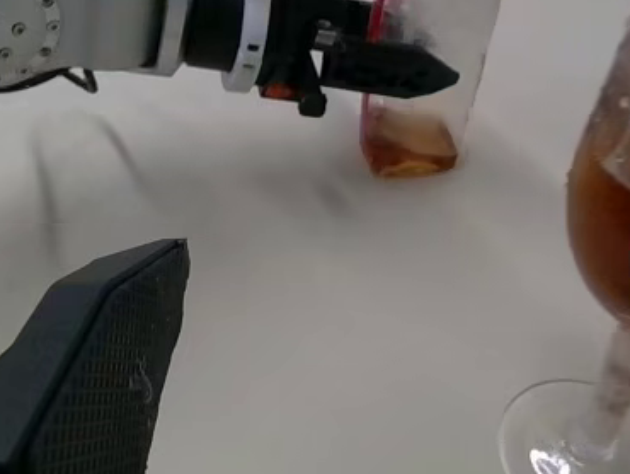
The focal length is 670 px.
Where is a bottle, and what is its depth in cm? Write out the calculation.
Location: (433, 43)
Edges: (374, 18), (489, 39)
Span in the image = √((489 - 374)² + (39 - 18)²) = 117 px
Real span ≈ 6.4 cm
Depth = focal length × real span / span in the image = 670 × 6.4 / 117 = 36.6 cm
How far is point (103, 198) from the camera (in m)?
0.369
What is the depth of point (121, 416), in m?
0.075
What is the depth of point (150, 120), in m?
0.435
